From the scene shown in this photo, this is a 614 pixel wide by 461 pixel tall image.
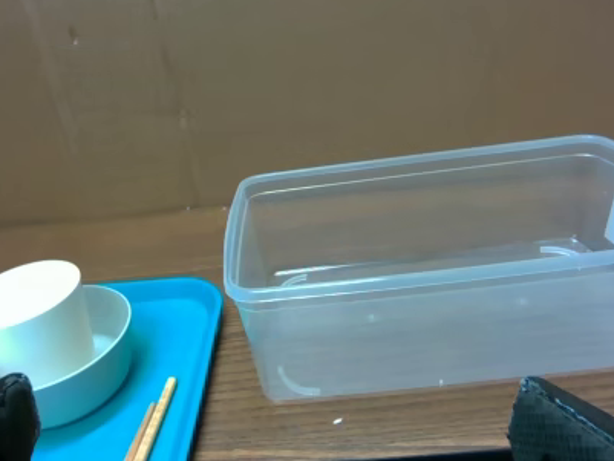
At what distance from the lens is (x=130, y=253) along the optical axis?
0.554 metres

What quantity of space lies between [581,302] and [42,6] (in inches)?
23.01

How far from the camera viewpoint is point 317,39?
0.547 meters

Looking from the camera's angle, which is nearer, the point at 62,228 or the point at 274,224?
the point at 274,224

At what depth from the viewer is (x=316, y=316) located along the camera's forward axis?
29.0 centimetres

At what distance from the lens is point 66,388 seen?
318mm

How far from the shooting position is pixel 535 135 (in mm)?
600

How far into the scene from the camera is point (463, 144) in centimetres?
60.5

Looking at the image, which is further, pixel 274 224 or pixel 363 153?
pixel 363 153

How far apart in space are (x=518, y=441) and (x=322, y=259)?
374mm

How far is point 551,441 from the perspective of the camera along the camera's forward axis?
85 mm

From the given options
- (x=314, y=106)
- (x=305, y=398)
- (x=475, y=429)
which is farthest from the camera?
(x=314, y=106)

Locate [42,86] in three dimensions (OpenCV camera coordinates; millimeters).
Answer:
(-319, -173, 570)

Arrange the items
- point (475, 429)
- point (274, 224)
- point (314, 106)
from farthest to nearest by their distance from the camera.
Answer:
point (314, 106)
point (274, 224)
point (475, 429)

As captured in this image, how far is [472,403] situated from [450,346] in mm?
41

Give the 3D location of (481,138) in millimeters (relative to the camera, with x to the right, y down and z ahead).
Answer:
(205, -109, 602)

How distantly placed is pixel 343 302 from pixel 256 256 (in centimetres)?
14.9

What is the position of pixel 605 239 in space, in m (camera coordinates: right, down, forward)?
(0.252, 0.008, 0.438)

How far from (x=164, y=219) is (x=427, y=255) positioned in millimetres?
334

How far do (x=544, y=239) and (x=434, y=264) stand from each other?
10.2 cm

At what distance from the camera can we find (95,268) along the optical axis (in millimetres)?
529

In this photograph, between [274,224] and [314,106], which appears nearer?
[274,224]

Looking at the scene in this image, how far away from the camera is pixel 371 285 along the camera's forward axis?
27.7 cm
